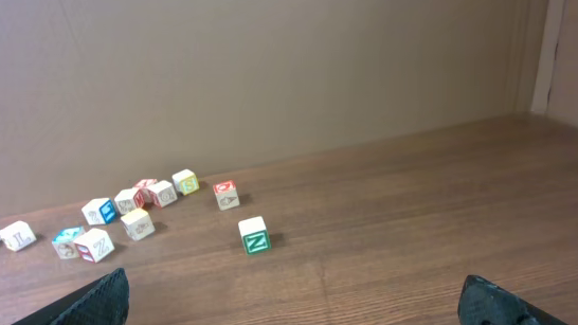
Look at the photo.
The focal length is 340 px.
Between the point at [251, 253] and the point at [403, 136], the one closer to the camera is the point at [251, 253].
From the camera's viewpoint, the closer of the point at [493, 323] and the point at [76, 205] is the point at [493, 323].
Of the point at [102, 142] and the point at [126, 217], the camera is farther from the point at [102, 142].
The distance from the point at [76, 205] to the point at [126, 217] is 202 mm.
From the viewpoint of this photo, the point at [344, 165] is 574 mm away.
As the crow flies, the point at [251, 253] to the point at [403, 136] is 393 mm.
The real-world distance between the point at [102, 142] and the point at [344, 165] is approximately 416 mm.
